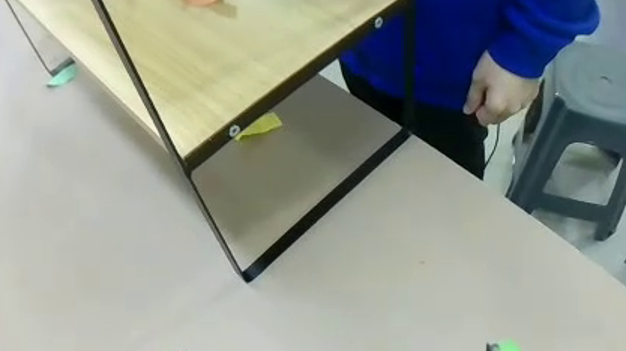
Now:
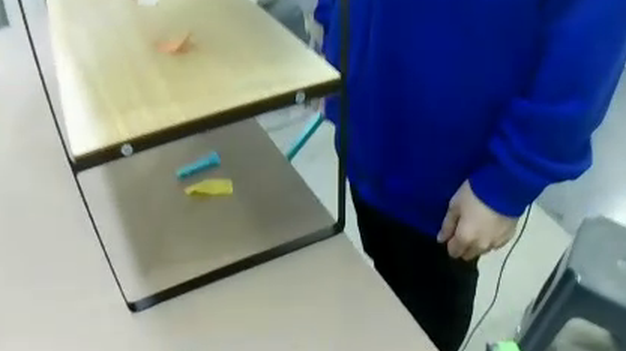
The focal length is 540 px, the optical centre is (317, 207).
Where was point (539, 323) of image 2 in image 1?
[537, 154]
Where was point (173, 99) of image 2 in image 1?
[252, 59]
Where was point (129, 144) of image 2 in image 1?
[235, 124]
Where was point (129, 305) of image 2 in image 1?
[243, 275]
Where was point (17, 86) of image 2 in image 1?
out of view
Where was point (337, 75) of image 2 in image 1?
out of view
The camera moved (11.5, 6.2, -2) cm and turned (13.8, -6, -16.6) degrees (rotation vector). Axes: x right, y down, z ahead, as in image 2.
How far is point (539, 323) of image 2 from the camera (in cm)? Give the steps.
Match in image 1: (537, 154)
Lens distortion: too large to triangulate
Depth by eye ≈ 114.2 cm
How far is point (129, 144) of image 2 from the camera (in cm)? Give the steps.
Match in image 1: (235, 124)
Lens distortion: too large to triangulate
Depth by eye ≈ 34.4 cm
